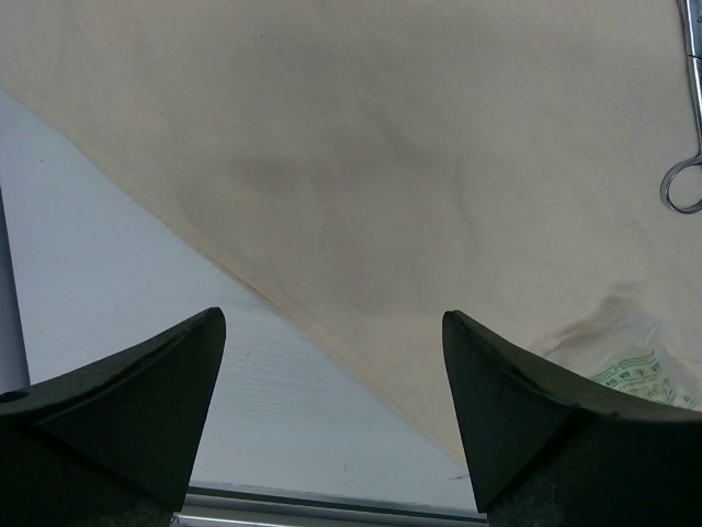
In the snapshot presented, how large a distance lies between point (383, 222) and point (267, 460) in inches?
8.14

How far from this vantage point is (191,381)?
0.118 meters

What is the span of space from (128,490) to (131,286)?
19.4 cm

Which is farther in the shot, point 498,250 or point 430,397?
point 430,397

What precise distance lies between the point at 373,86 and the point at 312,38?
3.6cm

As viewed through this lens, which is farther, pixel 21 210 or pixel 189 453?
pixel 21 210

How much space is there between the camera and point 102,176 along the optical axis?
0.745 feet

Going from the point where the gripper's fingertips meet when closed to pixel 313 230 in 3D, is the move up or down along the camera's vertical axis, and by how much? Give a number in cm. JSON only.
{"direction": "up", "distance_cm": 3.8}

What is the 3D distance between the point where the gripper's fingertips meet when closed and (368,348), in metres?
0.133

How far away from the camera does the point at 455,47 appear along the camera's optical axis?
0.202 m

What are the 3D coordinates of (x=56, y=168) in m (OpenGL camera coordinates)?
(-0.154, 0.052, -0.224)

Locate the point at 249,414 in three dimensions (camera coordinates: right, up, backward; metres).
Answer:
(-0.070, -0.103, -0.303)

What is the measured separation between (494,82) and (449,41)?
1.19 inches

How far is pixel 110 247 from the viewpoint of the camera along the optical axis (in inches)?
9.65

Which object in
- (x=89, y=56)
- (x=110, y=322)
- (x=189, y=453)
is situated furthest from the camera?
(x=110, y=322)

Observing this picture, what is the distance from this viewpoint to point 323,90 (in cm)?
20.9

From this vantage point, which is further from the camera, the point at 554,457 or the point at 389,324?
the point at 389,324

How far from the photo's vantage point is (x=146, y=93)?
206 mm

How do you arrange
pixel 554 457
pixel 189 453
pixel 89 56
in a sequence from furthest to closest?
pixel 89 56, pixel 189 453, pixel 554 457

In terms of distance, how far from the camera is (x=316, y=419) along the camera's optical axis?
0.307 m

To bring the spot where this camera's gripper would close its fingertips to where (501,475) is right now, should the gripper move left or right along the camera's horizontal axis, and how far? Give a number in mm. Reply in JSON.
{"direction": "right", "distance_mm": 38}

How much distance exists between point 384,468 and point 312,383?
0.101m

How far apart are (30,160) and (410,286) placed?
21.7 centimetres

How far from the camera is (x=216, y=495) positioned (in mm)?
340

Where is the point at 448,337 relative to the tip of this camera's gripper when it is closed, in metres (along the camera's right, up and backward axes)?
(0.038, -0.006, 0.006)

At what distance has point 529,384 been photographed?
8.3cm

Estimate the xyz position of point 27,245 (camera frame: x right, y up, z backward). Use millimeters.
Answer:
(-183, 13, -243)
